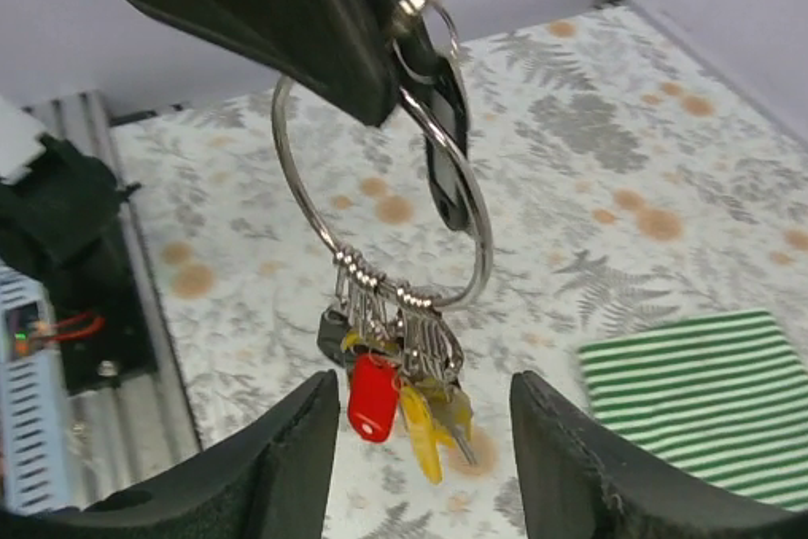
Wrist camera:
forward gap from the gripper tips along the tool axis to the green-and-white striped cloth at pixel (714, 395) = 18.3 cm
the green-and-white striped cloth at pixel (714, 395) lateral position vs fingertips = 22.9 cm right
